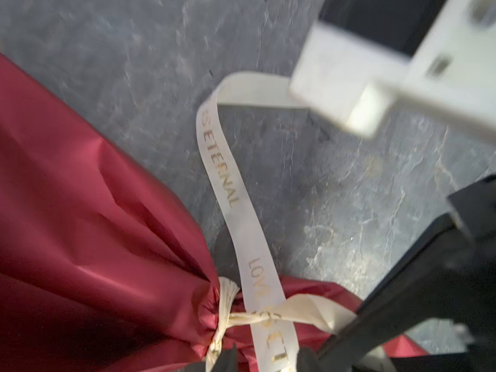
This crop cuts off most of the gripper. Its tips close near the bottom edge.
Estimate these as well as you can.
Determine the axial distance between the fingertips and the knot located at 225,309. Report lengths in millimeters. Around 61 millimeters forward.
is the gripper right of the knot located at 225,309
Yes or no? yes
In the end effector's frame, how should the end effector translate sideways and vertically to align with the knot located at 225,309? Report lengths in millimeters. It's 21 millimeters left and 35 millimeters down in the gripper's frame.
